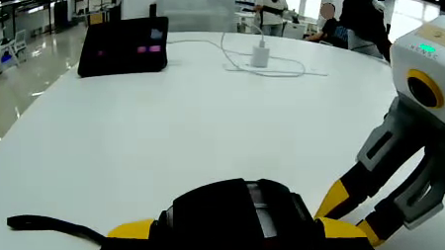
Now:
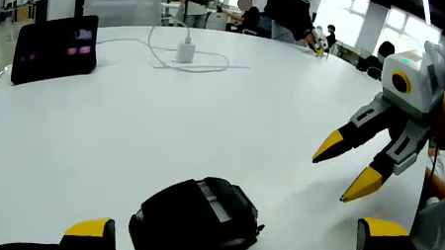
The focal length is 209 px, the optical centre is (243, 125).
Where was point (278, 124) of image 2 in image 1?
[354, 133]
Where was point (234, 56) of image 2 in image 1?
[311, 64]
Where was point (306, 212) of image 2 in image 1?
hidden
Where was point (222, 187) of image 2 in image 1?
[278, 193]
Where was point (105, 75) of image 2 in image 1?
[174, 74]
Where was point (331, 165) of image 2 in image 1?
hidden
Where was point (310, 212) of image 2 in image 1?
hidden
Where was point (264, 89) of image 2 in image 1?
[341, 97]
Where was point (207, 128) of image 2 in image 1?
[277, 132]
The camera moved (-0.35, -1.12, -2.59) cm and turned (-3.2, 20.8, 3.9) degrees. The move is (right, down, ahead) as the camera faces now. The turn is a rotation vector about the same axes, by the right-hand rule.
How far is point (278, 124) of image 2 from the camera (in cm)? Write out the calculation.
Match in image 1: (354, 133)
Lens distortion: too large to triangulate
Estimated depth ≈ 38.4 cm
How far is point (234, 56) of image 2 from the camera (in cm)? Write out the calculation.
Match in image 1: (311, 64)
Lens distortion: too large to triangulate
Estimated depth ≈ 71.0 cm
